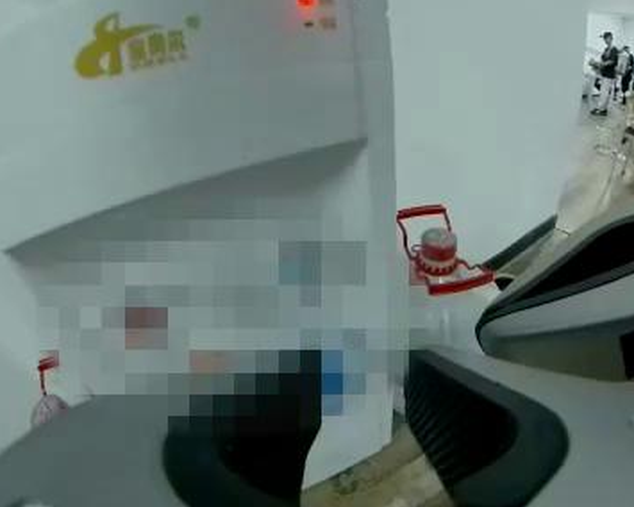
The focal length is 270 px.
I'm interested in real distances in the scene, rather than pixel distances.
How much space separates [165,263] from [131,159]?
3.44 inches

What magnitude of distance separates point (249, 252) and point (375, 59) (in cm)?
16.4

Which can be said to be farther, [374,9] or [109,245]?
[109,245]

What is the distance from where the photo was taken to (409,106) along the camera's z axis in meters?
0.444

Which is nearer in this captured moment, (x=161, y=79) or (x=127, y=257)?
(x=161, y=79)

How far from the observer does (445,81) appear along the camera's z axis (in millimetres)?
440

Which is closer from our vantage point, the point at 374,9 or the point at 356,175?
the point at 374,9

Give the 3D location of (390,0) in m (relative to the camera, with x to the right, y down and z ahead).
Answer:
(0.110, -0.424, 0.326)

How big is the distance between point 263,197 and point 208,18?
0.116 meters

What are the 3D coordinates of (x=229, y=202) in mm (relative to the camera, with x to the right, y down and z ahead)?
(-60, -34, 181)

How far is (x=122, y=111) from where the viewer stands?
10.7cm

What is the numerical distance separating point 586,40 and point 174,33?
53.44 inches

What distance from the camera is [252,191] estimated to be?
7.23 inches

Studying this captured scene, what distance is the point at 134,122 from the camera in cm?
11.2

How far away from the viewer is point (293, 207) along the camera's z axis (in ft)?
0.674

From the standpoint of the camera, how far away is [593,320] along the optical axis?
0.057m

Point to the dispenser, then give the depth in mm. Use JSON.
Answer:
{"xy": [211, 122], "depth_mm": 125}

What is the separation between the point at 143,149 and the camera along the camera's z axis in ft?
0.394
